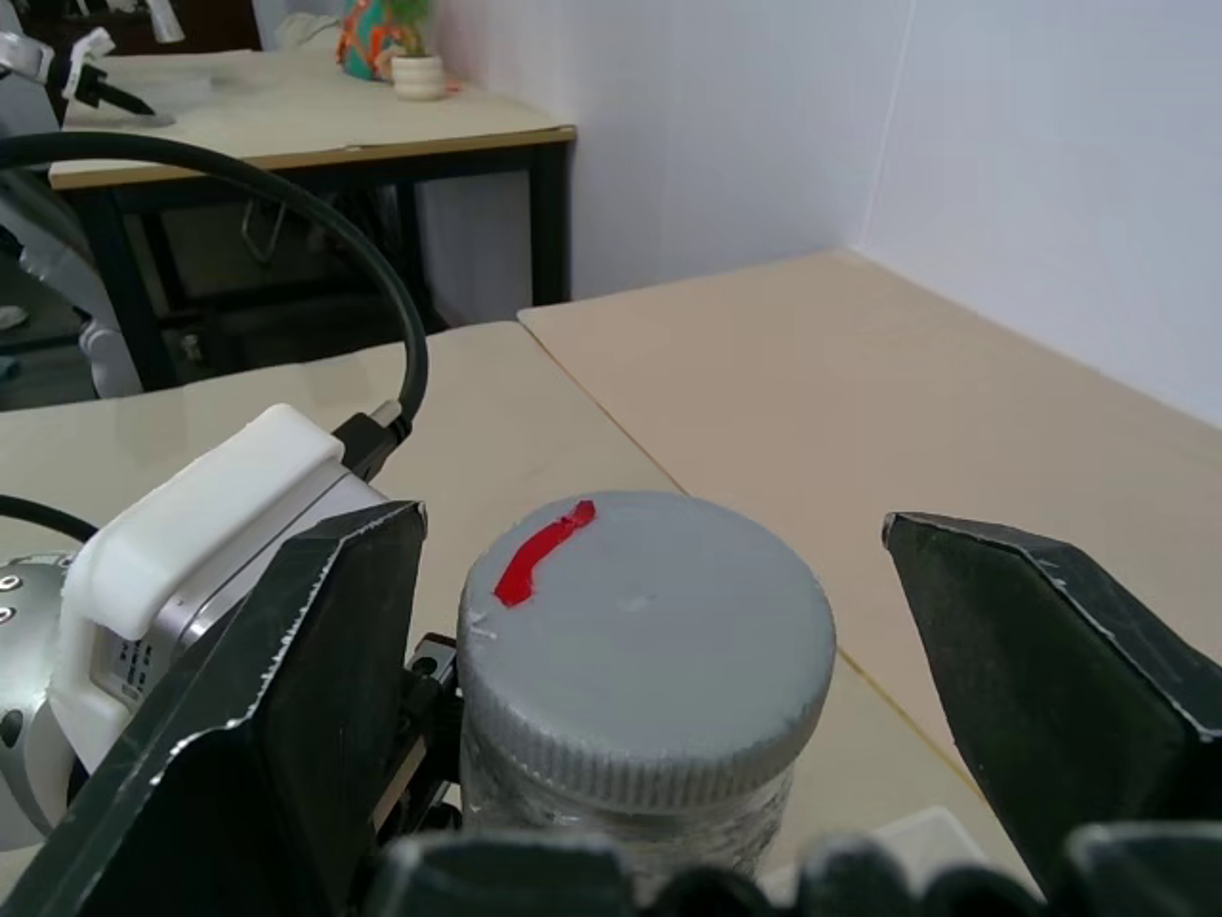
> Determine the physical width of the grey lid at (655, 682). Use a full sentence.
For the grey lid at (655, 682), the width is 1.6 inches.
